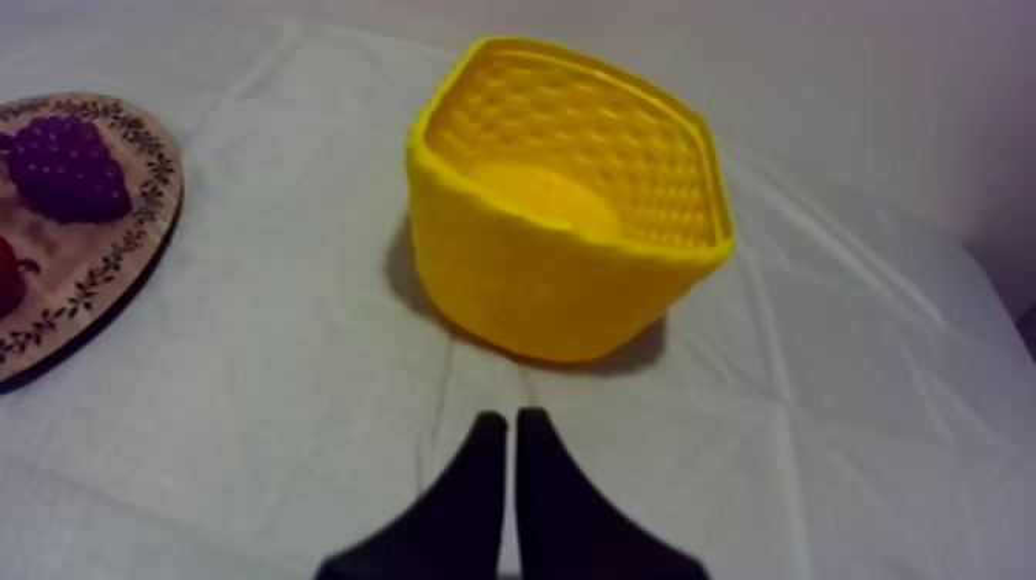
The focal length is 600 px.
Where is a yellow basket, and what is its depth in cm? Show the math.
Position in the image: (609, 256)
Edge pixels: (412, 134), (701, 278)
Span in pixels = √((701 − 412)² + (278 − 134)²) = 323 px
Physical span ≈ 15.8 cm
Depth = focal length × physical span ÷ span in pixels = 600 × 15.8 ÷ 323 = 29.3 cm
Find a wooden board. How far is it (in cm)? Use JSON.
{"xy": [94, 256], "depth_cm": 28.6}
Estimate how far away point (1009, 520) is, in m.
0.368
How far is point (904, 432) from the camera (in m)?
0.401
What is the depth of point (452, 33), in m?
0.590
